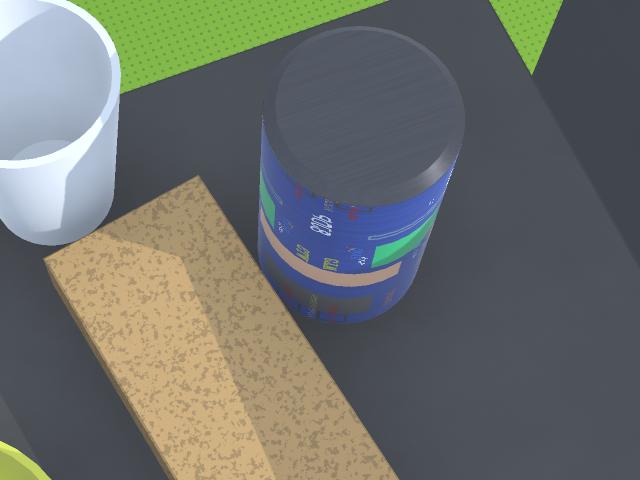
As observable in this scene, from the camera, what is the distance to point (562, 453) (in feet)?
1.628

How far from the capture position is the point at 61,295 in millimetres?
498

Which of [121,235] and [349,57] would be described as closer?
[349,57]

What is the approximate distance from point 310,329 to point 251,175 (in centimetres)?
7.2

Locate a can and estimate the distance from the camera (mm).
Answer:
(353,169), 402 mm

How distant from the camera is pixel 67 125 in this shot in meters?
0.521

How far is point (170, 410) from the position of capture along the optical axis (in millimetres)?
464

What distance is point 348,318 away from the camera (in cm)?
50.1

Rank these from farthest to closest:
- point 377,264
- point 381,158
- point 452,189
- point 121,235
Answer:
point 452,189
point 121,235
point 377,264
point 381,158

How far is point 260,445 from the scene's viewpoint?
1.512 ft

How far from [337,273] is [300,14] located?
3.476 feet

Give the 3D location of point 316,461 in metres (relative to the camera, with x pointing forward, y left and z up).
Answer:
(0.460, 0.001, -0.080)

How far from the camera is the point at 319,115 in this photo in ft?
1.343

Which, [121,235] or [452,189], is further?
[452,189]

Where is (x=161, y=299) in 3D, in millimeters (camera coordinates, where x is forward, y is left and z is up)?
(480, 59, -22)

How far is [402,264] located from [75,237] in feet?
0.452

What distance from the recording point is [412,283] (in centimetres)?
52.0

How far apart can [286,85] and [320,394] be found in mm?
121
